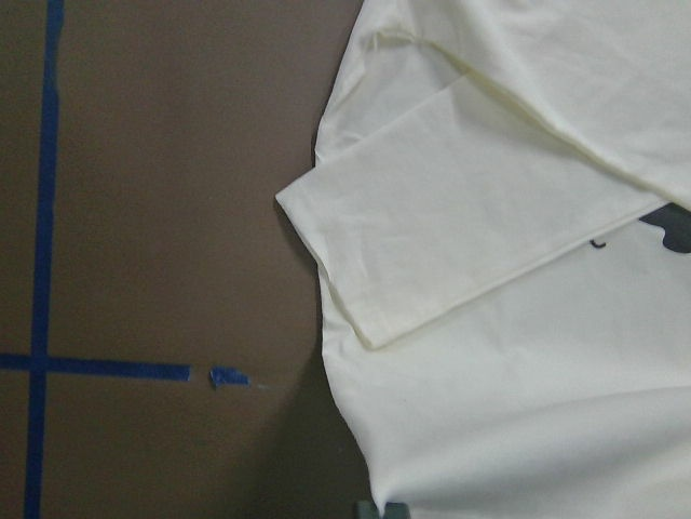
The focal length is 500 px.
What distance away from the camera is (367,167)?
0.314 meters

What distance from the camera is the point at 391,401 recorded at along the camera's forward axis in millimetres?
310

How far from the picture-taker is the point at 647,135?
1.067 feet

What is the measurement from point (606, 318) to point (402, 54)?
0.705 feet

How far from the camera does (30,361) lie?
1.009 ft

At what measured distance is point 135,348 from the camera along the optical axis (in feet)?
1.023

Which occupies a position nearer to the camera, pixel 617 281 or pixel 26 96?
pixel 26 96

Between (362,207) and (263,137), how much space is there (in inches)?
2.92

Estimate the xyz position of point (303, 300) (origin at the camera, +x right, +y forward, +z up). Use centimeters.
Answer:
(-2.7, 31.8, -2.4)

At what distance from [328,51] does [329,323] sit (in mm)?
169

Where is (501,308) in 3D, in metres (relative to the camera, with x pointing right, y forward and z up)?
(0.101, 0.325, -0.030)

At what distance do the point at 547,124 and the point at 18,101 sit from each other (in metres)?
0.324

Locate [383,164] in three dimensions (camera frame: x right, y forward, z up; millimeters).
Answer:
(24, 314, 61)

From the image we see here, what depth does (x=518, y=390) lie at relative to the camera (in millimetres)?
319

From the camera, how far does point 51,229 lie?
0.998ft

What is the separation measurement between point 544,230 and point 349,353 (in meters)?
0.148

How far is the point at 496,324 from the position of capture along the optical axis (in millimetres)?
326

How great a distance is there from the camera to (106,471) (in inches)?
12.39

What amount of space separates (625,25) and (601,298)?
0.176 meters

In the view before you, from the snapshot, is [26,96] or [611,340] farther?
[611,340]
